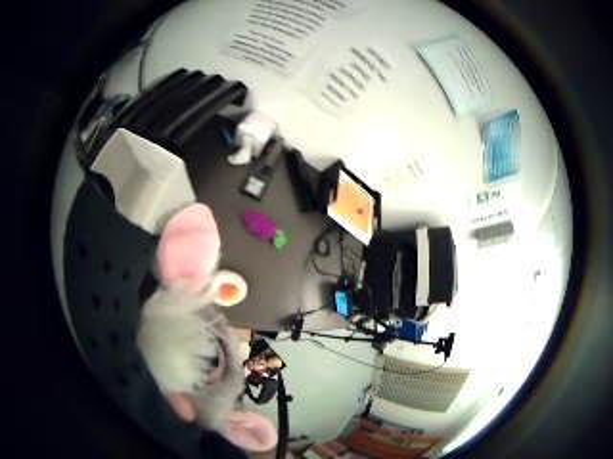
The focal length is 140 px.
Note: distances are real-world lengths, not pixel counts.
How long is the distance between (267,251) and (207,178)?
34.4 cm

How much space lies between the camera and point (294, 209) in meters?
0.62

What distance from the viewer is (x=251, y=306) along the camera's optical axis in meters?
0.43

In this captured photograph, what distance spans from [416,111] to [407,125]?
67mm

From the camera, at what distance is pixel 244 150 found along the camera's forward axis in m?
0.48

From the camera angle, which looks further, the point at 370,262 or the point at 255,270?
the point at 370,262

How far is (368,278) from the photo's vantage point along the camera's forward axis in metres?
1.05

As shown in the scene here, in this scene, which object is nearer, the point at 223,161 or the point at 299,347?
the point at 223,161

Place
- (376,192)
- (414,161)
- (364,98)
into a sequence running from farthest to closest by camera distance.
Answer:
(376,192), (414,161), (364,98)

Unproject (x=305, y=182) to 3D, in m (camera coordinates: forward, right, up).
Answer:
(0.626, -0.025, 0.171)

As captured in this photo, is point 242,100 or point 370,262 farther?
point 370,262

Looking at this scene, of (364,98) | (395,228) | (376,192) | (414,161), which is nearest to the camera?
(364,98)

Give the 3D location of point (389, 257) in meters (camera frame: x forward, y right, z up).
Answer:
(0.989, 0.592, -0.272)

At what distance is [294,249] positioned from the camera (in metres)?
0.58

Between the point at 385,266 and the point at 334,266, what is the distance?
1.817 feet

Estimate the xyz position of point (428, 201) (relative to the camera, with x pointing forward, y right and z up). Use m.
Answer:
(0.743, 0.732, 0.123)

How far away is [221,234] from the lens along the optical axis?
0.43 m

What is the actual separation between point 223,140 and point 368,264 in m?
1.25

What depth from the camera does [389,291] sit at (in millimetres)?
865

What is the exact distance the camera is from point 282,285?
514 mm

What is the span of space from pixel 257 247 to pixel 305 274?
0.23m

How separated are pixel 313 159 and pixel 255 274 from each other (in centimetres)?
57.8

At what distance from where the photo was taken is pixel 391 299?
0.83 m
